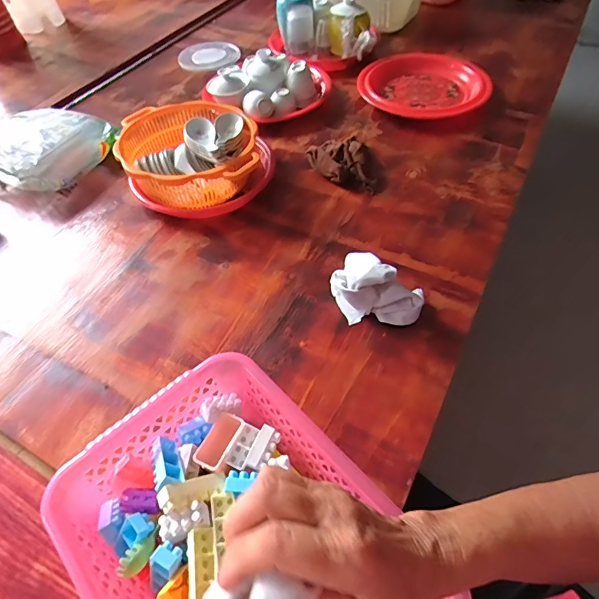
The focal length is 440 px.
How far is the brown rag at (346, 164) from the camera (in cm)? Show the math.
Edges: (306, 157), (371, 157)
Physical span ≈ 10.9 cm
Span in pixels = 371 - 306 = 65 px
Distance from the camera = focal length · physical span / span in pixels = 440 · 10.9 / 65 = 73.8 cm
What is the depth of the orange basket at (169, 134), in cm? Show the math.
Edges: (112, 153), (260, 153)
Physical span ≈ 24.3 cm
Span in pixels = 260 - 112 = 148 px
Distance from the camera = focal length · physical span / span in pixels = 440 · 24.3 / 148 = 72.2 cm
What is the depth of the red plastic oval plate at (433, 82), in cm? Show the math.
Edges: (356, 86), (492, 86)
Physical span ≈ 26.8 cm
Span in pixels = 492 - 356 = 136 px
Distance from the camera = focal length · physical span / span in pixels = 440 · 26.8 / 136 = 86.7 cm
